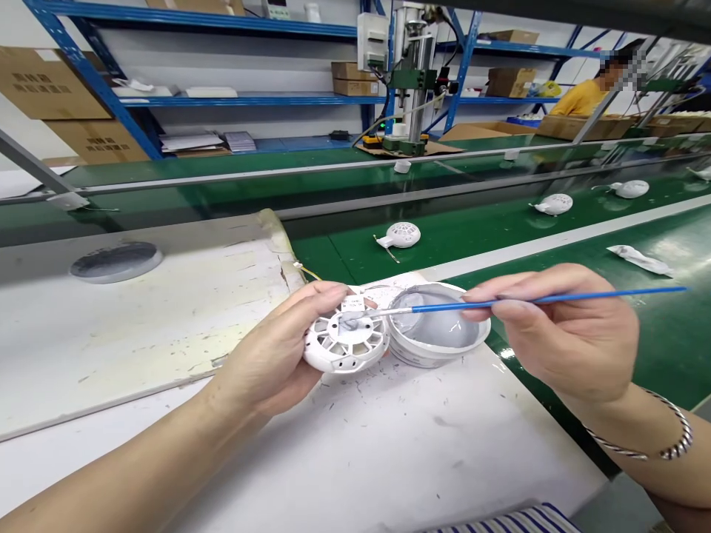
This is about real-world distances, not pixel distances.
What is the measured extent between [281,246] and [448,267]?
290 mm

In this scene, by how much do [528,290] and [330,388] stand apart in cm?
24.3

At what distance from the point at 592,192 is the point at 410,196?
1.978 ft

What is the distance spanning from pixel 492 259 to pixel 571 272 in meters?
0.331

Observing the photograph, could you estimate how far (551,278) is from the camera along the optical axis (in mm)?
104

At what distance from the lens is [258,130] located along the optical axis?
213.6 cm

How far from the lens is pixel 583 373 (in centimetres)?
10.2

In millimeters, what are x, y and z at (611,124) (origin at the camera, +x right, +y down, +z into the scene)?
(1324, -975, 1041)

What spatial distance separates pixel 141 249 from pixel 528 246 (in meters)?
0.680

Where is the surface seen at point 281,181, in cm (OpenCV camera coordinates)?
(-57.5, -90.5, 194.9)

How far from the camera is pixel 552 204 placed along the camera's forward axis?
20.12 inches

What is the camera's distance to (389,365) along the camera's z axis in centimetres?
26.6

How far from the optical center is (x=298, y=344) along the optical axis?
0.474 ft

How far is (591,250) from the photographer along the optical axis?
40.7cm

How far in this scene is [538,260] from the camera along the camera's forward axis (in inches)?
15.33

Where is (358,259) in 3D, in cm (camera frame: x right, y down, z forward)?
(0.9, -1.6, 43.2)

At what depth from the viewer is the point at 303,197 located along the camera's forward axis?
2.058 metres
